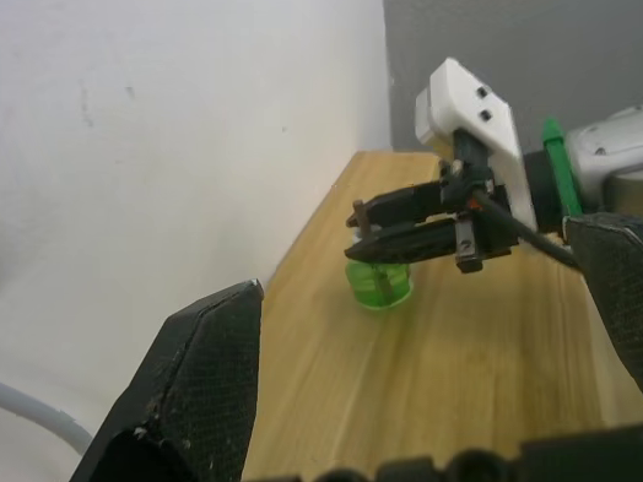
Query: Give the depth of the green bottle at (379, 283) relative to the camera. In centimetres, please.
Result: about 32.4 centimetres
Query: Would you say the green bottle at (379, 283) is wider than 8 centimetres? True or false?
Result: false
